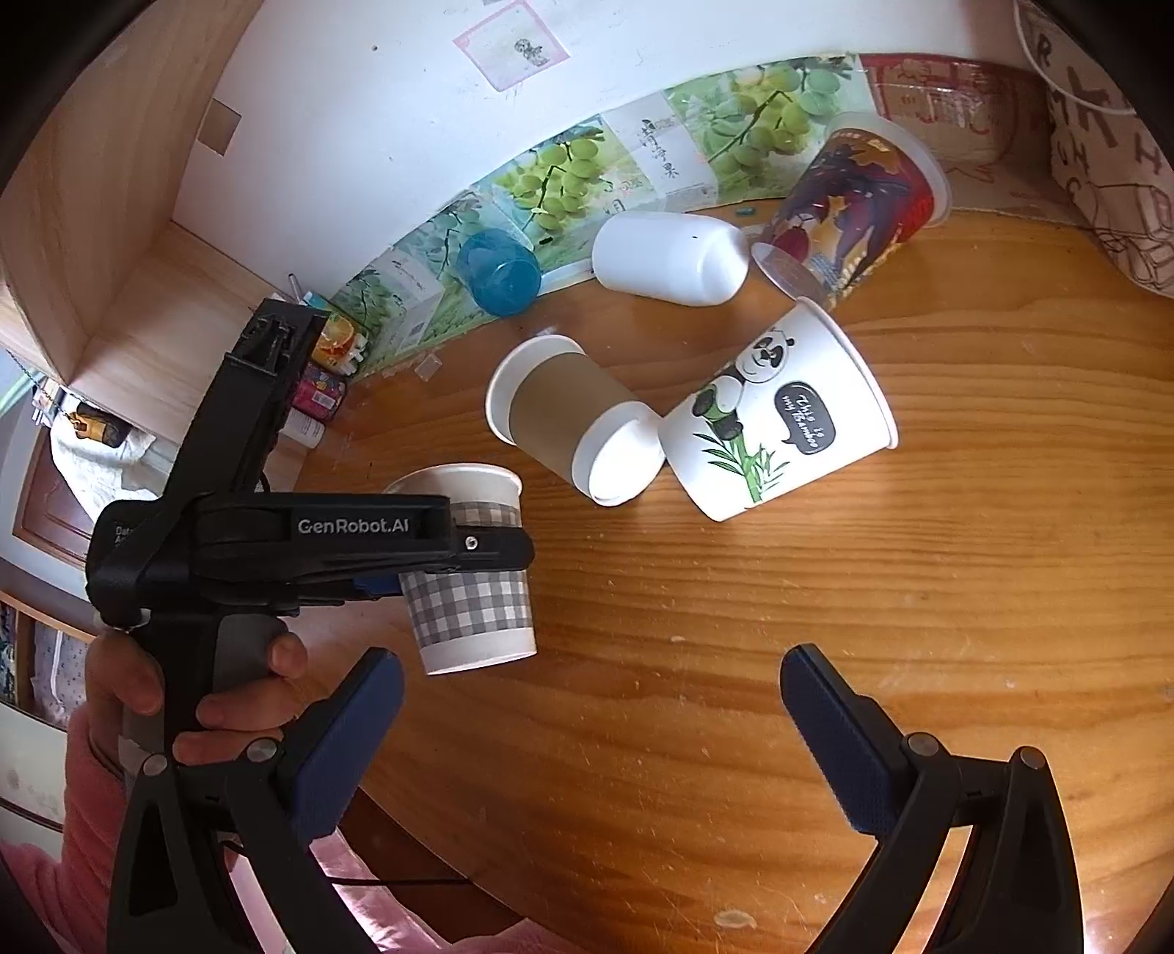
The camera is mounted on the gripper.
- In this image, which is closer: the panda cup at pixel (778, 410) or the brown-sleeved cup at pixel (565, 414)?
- the panda cup
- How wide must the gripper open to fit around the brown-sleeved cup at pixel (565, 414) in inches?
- 2 inches
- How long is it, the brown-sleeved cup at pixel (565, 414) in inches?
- 4 inches
